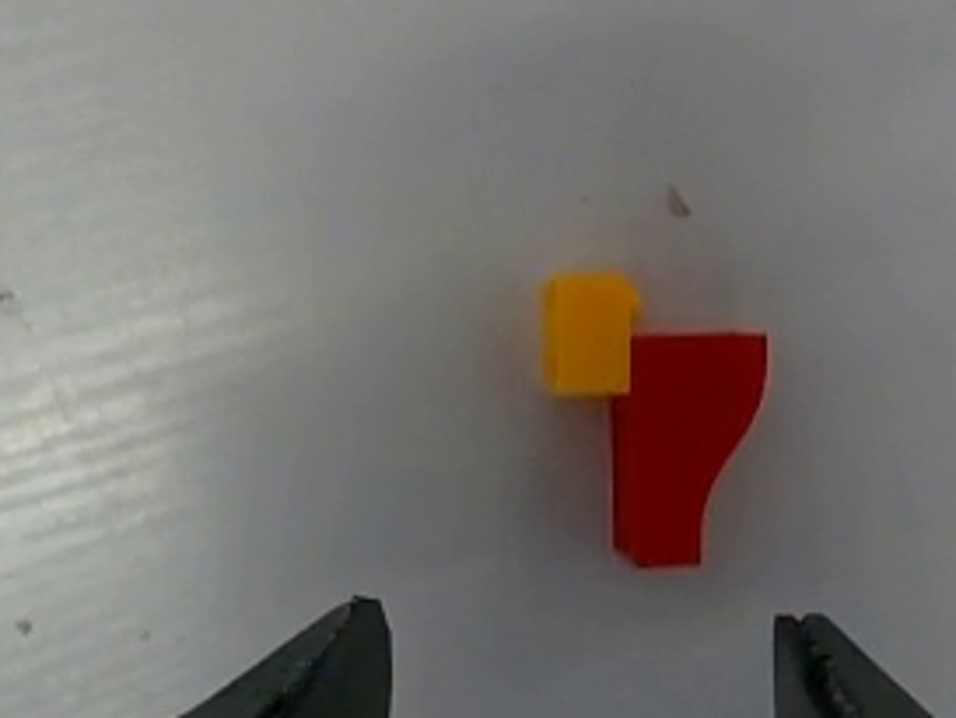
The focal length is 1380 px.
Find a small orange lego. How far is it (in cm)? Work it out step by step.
Pixel: (586, 334)
Endpoints: (590, 271), (590, 397)
Size in the image = 397 - 271 = 126 px
Real size ≈ 1.7 cm
Distance from the camera = focal length × real size / size in the image = 1380 × 1.7 / 126 = 18.6 cm
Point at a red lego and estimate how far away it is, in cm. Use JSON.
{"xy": [688, 443], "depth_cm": 18.8}
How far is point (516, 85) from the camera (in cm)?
19.1
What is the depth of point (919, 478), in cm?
20.8
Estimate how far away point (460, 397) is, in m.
0.194
